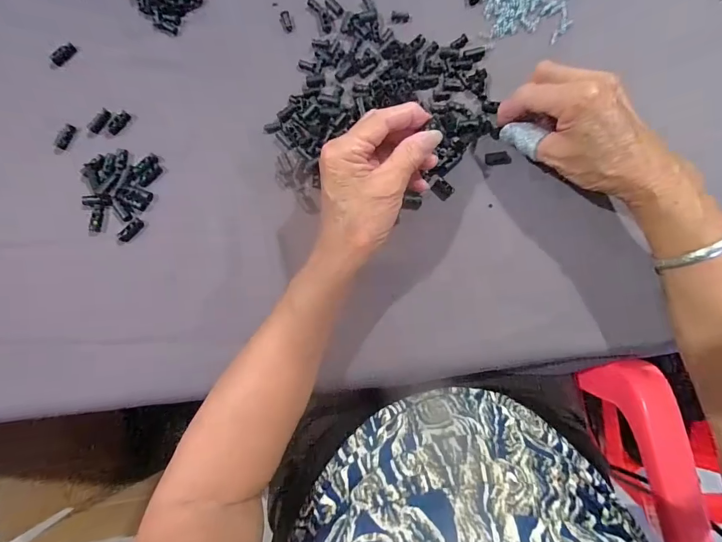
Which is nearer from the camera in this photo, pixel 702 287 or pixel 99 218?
pixel 702 287

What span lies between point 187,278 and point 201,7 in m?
0.264

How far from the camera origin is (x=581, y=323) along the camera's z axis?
0.331 metres

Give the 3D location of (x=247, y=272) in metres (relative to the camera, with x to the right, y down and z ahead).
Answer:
(-0.107, 0.001, 0.361)

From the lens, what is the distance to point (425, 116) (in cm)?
27.9

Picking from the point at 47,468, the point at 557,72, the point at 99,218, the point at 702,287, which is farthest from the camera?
the point at 47,468

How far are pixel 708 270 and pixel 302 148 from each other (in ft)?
1.068

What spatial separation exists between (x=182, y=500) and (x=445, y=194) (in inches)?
12.41

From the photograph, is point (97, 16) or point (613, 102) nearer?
point (613, 102)

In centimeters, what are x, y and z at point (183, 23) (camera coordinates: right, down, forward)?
(-17.2, -24.0, 37.2)

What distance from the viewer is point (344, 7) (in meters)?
0.364

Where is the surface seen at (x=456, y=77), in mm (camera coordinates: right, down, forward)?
(88, -179, 354)

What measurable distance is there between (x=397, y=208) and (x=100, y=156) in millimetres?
287

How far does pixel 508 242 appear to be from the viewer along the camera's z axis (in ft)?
1.129

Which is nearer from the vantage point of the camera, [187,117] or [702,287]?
[702,287]

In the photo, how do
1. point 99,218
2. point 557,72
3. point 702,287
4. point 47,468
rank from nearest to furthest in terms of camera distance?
point 702,287, point 557,72, point 99,218, point 47,468

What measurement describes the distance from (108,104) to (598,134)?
0.424m

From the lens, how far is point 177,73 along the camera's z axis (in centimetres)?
37.0

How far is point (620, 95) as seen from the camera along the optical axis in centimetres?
27.7

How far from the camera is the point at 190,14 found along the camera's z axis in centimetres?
37.2

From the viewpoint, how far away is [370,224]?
10.57 inches

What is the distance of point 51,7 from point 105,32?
2.42 inches

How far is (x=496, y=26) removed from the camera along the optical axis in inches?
14.12
